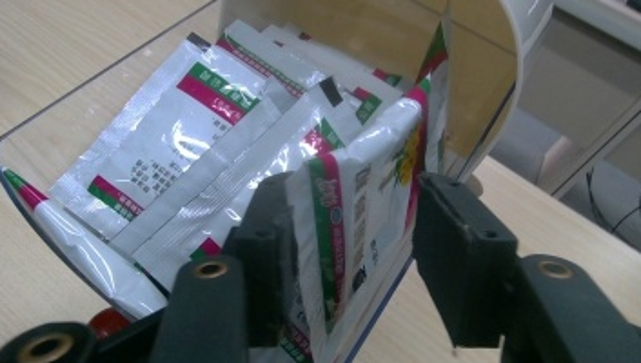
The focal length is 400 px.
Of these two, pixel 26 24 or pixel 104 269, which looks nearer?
pixel 104 269

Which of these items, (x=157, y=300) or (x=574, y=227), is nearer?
(x=157, y=300)

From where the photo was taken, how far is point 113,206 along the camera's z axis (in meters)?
0.140

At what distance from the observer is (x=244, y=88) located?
0.152 metres

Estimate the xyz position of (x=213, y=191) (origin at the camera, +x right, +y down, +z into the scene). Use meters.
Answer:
(-0.031, 0.003, 0.114)

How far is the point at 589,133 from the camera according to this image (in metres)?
1.355

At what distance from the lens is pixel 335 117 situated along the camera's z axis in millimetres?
134

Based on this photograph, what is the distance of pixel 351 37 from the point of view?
0.663 feet

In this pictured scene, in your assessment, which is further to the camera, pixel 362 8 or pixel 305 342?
pixel 362 8

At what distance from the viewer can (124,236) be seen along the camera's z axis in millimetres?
108

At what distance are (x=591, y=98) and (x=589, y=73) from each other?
0.286 feet

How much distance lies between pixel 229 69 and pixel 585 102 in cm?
149.1

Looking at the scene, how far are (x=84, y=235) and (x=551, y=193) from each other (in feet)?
5.467

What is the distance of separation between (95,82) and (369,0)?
127 mm

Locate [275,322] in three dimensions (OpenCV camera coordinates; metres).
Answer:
(-0.008, 0.026, 0.074)

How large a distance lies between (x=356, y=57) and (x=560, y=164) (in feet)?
5.390

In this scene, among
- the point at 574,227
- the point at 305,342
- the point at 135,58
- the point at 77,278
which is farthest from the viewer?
the point at 574,227

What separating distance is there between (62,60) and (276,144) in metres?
0.321

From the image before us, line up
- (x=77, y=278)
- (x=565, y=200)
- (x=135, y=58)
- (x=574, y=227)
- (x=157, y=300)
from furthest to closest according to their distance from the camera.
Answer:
(x=565, y=200) > (x=574, y=227) > (x=77, y=278) > (x=135, y=58) > (x=157, y=300)

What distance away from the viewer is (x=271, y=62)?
17.1 cm

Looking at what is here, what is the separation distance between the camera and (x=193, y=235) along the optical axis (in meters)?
0.108

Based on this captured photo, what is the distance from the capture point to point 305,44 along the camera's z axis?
0.201 meters

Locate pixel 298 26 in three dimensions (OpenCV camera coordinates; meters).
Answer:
(-0.012, -0.085, 0.214)
